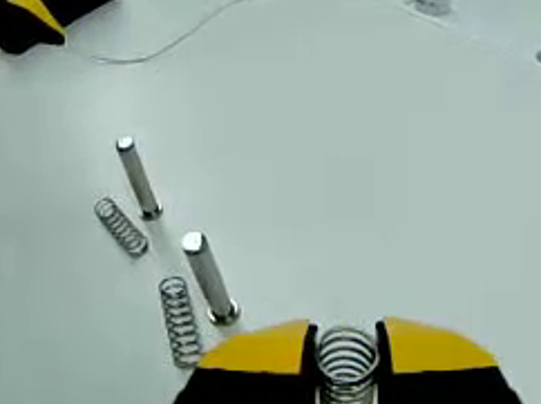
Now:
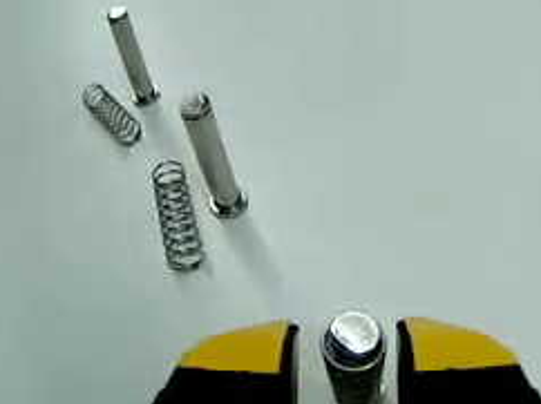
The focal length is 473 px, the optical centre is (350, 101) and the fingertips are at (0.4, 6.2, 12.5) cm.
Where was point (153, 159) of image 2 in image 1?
[159, 272]
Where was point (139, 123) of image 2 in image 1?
[146, 238]
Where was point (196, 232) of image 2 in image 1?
[197, 336]
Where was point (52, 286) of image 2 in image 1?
[74, 372]
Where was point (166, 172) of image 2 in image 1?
[171, 286]
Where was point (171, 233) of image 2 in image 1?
[176, 336]
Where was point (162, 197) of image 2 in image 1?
[168, 306]
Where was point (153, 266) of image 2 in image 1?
[159, 361]
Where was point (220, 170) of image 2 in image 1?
[216, 288]
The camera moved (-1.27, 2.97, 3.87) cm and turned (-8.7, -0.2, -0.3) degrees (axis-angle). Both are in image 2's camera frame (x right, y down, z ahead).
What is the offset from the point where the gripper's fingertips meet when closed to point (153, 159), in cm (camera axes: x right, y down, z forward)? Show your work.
Same point in image 1: (159, 272)
Lens distortion: too large to triangulate
Estimated depth ~ 21.9 cm
Right of the camera ~ -9.8 cm
Down from the camera ~ 2.9 cm
Offset = (right, down, depth) - fingertips = (-9.8, 2.9, 21.9) - (0.4, 6.2, 12.5) = (-10.2, -3.3, 9.4) cm
Between the fingers? no
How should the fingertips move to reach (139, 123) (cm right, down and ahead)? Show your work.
Same point in image 1: (146, 238)
Lens distortion: too large to triangulate
Estimated depth ~ 22.8 cm
Right of the camera ~ -10.9 cm
Down from the camera ~ 1.2 cm
Offset = (right, down, depth) - fingertips = (-10.9, 1.2, 22.8) - (0.4, 6.2, 12.5) = (-11.3, -5.0, 10.3) cm
Between the fingers? no
